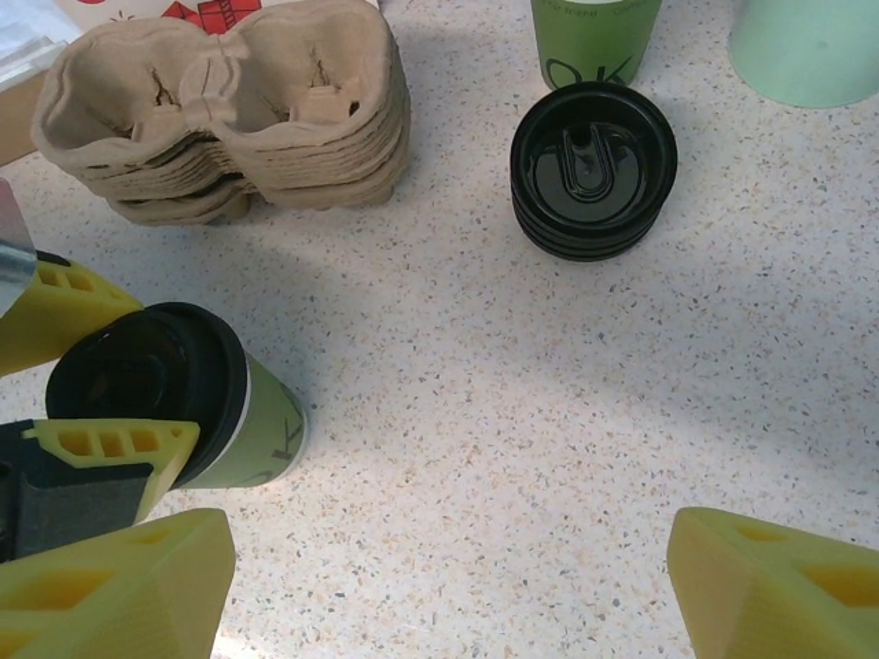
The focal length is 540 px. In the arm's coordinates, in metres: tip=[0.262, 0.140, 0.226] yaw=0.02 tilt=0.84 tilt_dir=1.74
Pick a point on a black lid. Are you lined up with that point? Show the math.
Black lid: at (594, 158)
Spot straight below the gripper: (516, 540)
Offset right in the picture ≈ 0.059 m
Offset up in the picture ≈ 0.205 m
Picture right, in the arm's axes = (cos(yaw), sin(yaw)) = (cos(0.02), sin(0.02)) = (1.000, 0.020)
Picture up, in the arm's axes = (-sin(yaw), cos(yaw)) = (-0.020, 1.000)
Move = offset right × picture right + offset up × picture up = 0.059 × (1.000, 0.020) + 0.205 × (-0.020, 1.000) = (0.055, 0.206) m
Goal = tip + move = (0.262, 0.140) + (0.055, 0.206) = (0.317, 0.346) m
Distance to move = √(0.055² + 0.206²) = 0.213 m
Lined up (within 0.02 m)? 0.213 ≥ 0.02, so no
